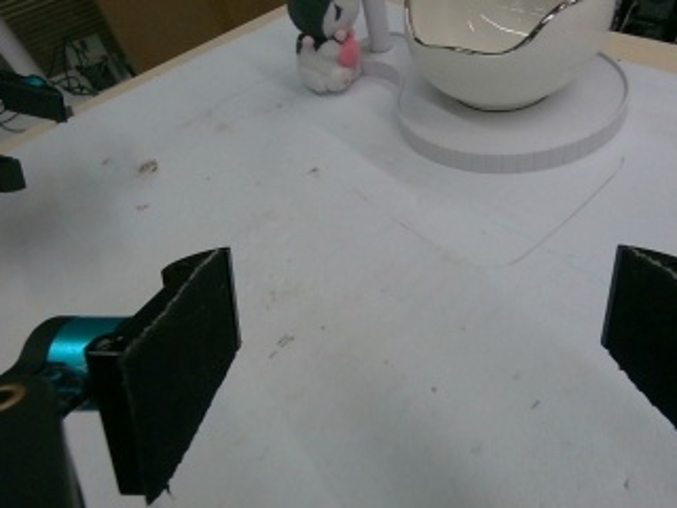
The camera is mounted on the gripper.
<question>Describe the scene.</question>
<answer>A robot gripper with black jaws is open above a white table marked with small smudges and scratches. At the far side, a shiny white bowl rests on a round white base, with a little dark-and-white toy figure holding something pink to its left. Some cables and brown furniture show in the background.</answer>
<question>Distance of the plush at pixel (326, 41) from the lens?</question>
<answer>0.386 m.</answer>
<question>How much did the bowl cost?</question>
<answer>I can't tell the bowl's price from a photo.</answer>
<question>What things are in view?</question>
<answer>A white bowl on a round white stand, a small toy figure, and black gripper fingers over a white tabletop are in view.</answer>
